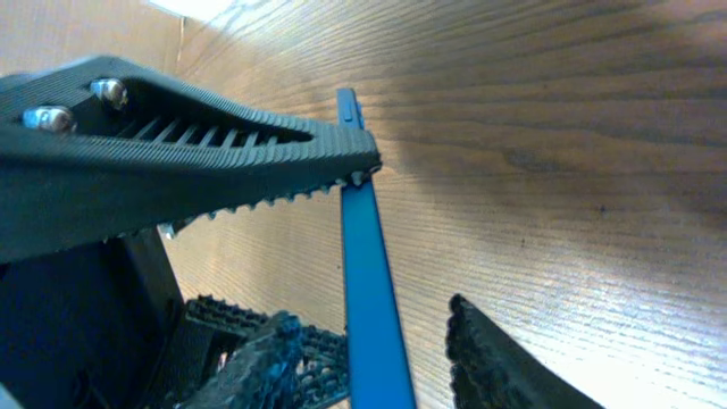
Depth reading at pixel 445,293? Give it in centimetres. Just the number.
21.1
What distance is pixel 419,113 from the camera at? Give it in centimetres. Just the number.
24.3
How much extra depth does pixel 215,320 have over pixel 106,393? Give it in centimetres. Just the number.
4.2
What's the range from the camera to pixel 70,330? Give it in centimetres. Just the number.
9.0
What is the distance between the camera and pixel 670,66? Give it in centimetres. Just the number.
14.5
